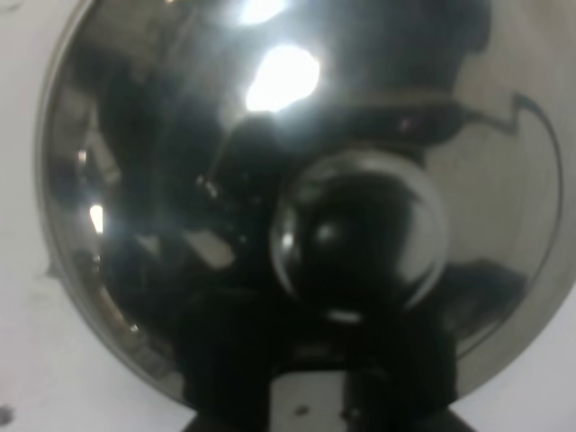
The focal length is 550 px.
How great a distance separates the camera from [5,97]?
0.188 m

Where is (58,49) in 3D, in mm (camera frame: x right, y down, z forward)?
(-79, -57, 187)

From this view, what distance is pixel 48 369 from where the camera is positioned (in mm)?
229

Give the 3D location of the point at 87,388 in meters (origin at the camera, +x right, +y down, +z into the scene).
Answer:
(-0.087, 0.074, 0.237)

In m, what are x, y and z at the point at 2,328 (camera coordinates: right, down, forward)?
(-0.113, 0.044, 0.218)

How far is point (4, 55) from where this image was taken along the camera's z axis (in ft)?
0.603

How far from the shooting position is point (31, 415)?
23.5cm

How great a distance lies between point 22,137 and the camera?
19.3 centimetres

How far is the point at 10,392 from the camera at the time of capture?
0.752 ft

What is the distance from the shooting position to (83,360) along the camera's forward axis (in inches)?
9.13

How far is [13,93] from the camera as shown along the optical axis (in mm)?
188

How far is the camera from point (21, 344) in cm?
22.2
